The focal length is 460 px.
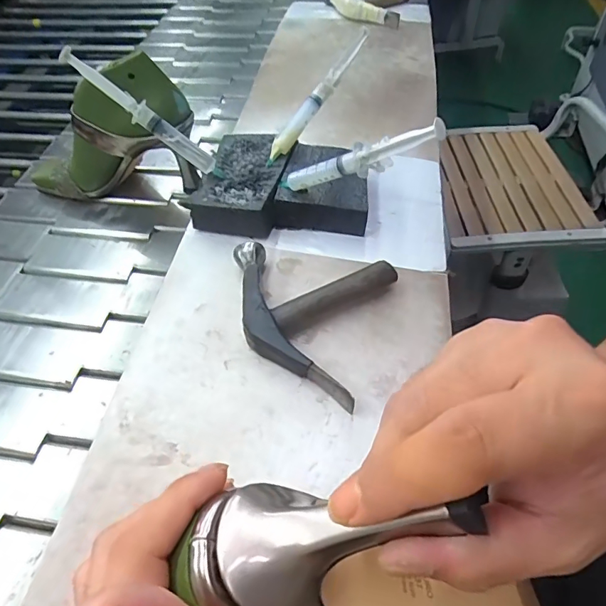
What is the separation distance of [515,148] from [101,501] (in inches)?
39.81

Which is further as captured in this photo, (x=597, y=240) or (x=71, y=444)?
(x=597, y=240)

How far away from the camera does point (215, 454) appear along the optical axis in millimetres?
306

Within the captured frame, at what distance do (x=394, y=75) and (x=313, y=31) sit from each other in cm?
21.6

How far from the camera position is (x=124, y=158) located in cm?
53.6

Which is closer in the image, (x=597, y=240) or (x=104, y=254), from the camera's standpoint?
(x=104, y=254)

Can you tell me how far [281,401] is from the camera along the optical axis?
329 millimetres

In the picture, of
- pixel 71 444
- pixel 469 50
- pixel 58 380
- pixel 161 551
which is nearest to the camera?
pixel 161 551

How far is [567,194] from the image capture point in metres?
0.875

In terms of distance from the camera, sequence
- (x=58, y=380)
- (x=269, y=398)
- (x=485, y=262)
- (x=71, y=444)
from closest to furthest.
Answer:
(x=269, y=398), (x=71, y=444), (x=58, y=380), (x=485, y=262)

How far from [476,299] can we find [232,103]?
24.75 inches

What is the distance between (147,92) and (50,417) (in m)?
0.338

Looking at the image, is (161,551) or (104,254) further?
(104,254)

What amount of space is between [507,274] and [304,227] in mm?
569

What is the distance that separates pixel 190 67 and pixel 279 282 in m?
0.594

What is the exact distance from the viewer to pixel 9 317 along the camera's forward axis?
46.1 cm

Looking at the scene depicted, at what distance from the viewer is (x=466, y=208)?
906 millimetres

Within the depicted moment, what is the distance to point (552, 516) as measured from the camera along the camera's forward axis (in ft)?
0.490

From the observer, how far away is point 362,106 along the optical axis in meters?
0.572

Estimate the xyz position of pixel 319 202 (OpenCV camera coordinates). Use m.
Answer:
(0.015, -0.092, 0.417)

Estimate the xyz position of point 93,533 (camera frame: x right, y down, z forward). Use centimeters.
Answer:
(-12.8, 14.0, 27.7)

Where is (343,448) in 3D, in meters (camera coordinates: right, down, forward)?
(0.027, 0.098, 0.306)

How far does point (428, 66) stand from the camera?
666 mm
